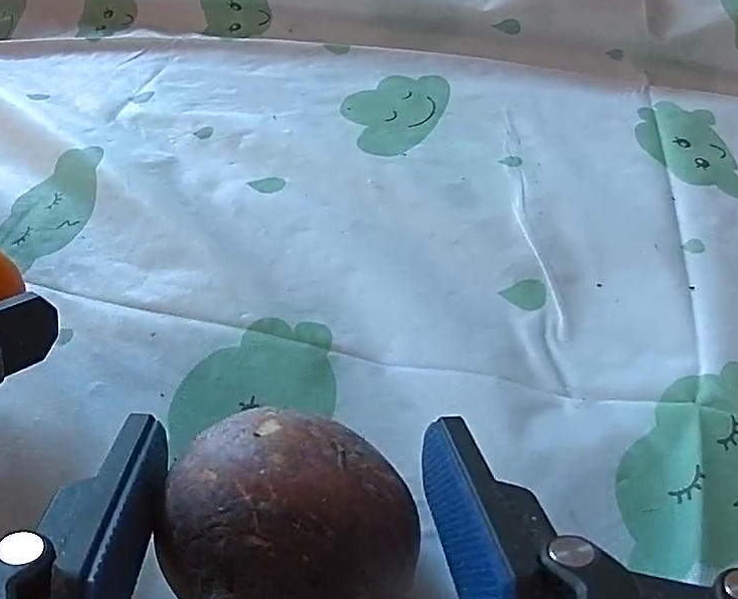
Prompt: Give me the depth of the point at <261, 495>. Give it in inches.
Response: Around 3.6 inches.

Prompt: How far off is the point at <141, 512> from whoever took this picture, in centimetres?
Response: It's about 9.3 centimetres away.

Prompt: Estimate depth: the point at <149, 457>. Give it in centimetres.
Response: That's 10.3 centimetres.

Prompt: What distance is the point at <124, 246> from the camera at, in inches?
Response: Roughly 7.9 inches from the viewpoint.

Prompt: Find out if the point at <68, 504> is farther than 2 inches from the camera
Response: yes

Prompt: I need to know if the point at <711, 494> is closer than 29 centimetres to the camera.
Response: yes

